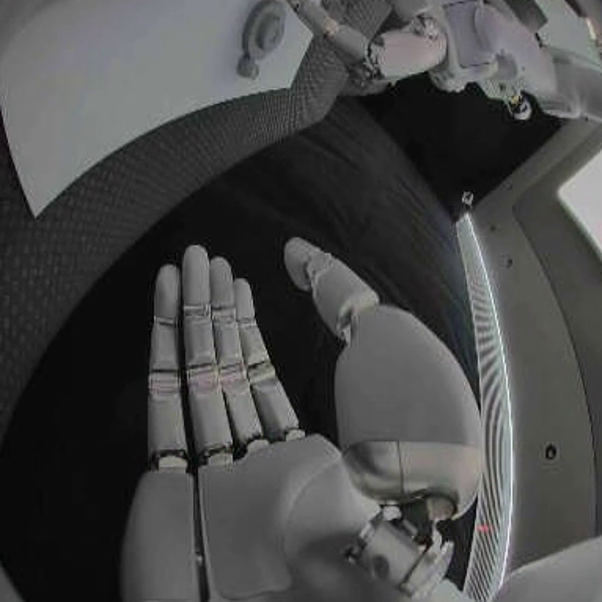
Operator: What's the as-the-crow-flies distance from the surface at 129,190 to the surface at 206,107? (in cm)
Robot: 11.1 centimetres
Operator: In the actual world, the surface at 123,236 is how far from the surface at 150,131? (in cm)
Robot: 10.5 centimetres
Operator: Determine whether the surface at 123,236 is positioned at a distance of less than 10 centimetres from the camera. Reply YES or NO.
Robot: NO
